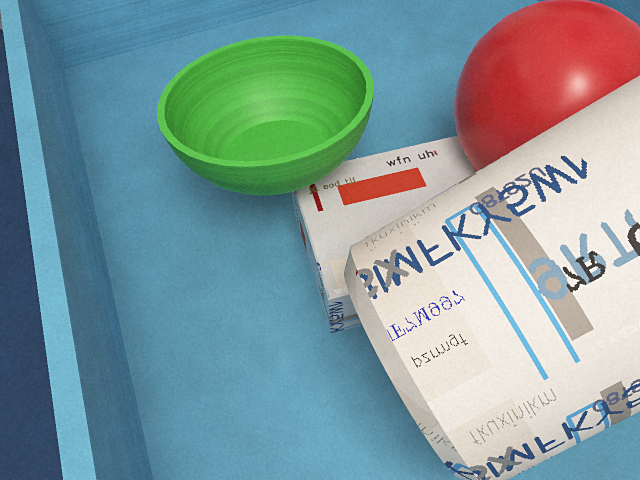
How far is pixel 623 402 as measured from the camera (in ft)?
0.55

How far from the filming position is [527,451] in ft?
0.56

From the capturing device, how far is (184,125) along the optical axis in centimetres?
27.4

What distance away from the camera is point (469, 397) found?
0.528 feet

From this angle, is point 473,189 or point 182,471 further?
point 182,471

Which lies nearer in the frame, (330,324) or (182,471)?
(182,471)

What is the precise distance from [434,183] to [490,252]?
0.358 feet

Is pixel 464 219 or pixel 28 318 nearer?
pixel 464 219

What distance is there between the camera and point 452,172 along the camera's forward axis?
0.27 meters

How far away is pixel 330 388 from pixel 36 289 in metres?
0.14

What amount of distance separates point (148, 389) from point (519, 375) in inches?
6.06

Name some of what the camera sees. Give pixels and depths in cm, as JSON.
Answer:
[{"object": "bowl", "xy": [267, 113], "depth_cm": 29.8}]

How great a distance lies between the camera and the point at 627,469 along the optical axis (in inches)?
8.92

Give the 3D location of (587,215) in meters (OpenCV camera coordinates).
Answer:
(0.068, -0.006, 0.160)

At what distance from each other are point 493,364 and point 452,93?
0.22m

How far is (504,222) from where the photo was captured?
16.8 cm

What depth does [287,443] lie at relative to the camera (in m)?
0.24

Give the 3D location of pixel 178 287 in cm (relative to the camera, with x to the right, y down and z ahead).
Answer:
(-6.3, 2.1, 28.1)
